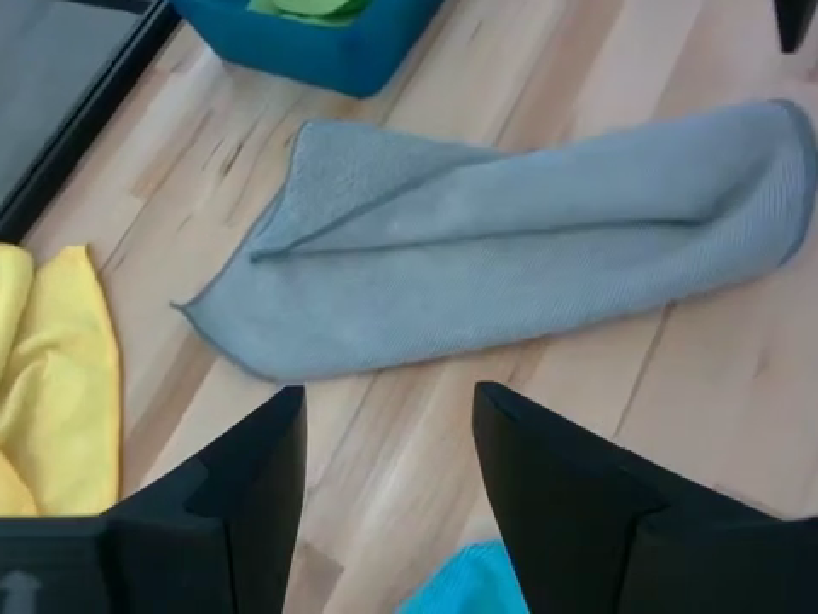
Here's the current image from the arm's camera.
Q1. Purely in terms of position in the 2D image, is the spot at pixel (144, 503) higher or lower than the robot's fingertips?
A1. lower

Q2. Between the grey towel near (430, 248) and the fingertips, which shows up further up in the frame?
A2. the grey towel near (430, 248)

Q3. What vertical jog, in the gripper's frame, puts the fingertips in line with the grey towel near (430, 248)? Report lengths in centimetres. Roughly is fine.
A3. down 2 cm

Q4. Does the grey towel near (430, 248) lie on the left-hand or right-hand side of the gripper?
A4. right

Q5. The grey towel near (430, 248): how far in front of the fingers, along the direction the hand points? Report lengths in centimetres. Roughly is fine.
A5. ~22 cm

